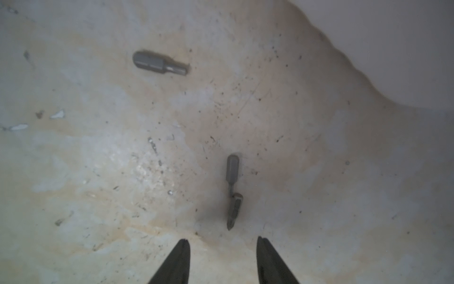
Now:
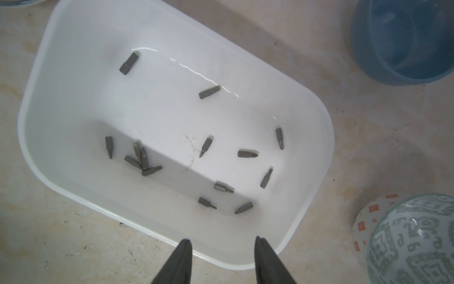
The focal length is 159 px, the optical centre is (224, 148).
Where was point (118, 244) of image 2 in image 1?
[116, 124]
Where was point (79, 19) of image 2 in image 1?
out of view
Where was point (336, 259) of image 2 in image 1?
out of view
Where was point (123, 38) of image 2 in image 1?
out of view
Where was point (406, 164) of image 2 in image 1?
out of view
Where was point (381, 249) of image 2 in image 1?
out of view
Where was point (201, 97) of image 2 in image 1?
out of view
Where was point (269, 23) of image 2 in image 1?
out of view
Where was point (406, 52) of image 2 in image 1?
out of view
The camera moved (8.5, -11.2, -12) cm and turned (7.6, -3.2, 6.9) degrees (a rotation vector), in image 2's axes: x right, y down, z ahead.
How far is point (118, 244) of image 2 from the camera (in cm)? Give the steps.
In image 1: (116, 124)
Lens distortion: small, but non-square pixels can throw off triangulation
Depth ≈ 21.0 cm
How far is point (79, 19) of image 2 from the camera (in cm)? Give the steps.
In image 1: out of view, so can't triangulate
Depth ≈ 12.9 cm
